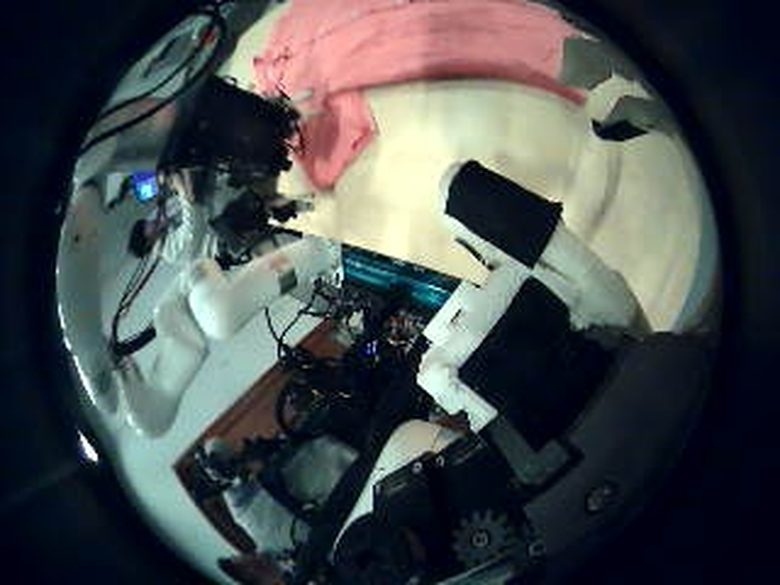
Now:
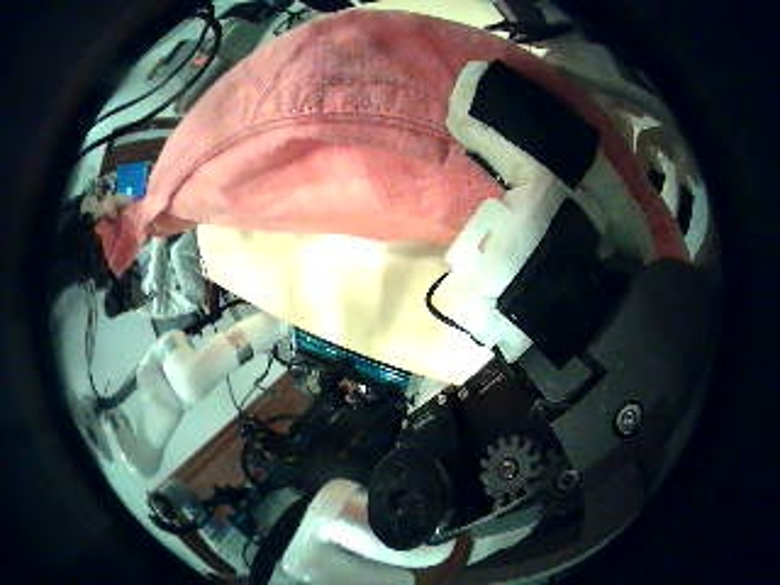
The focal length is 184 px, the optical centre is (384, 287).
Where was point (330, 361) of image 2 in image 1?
[381, 291]
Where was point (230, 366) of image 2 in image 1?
[269, 295]
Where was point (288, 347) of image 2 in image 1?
[334, 278]
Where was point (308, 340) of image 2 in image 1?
[358, 265]
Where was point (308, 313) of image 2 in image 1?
[365, 224]
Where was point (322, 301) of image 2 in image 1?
[386, 204]
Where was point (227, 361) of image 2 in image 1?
[266, 289]
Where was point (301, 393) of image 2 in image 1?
[335, 342]
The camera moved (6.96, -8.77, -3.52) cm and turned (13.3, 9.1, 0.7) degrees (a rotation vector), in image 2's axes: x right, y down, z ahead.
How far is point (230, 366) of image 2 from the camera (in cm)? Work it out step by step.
Same point in image 1: (269, 295)
Lens distortion: too large to triangulate
Estimated depth ≈ 30.6 cm
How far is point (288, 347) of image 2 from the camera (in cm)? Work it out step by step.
Same point in image 1: (334, 278)
Lens distortion: too large to triangulate
Estimated depth ≈ 50.5 cm
